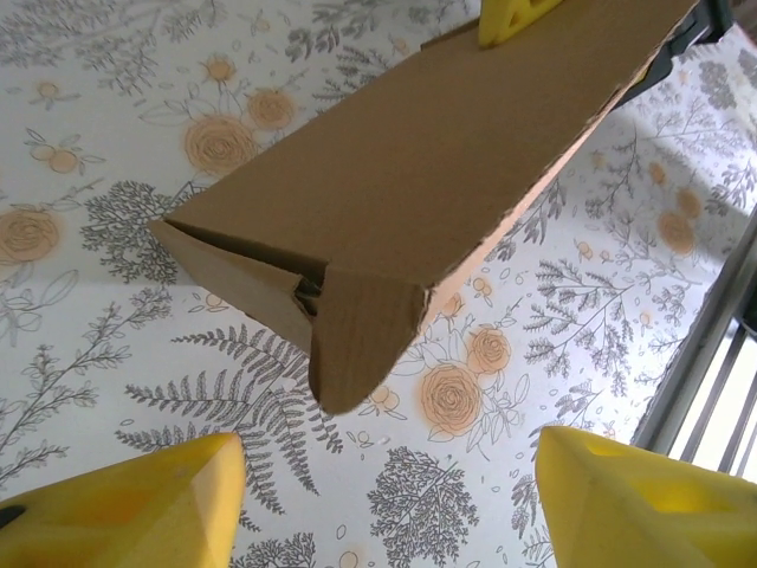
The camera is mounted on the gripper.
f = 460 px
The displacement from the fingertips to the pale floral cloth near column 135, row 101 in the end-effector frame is 14.0 cm to the left, 5.3 cm up and 20.3 cm forward.
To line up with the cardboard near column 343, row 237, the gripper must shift left.
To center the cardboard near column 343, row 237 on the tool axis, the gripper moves 1.2 cm to the left and 3.0 cm up.
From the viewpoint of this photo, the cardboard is 12.1 cm away.
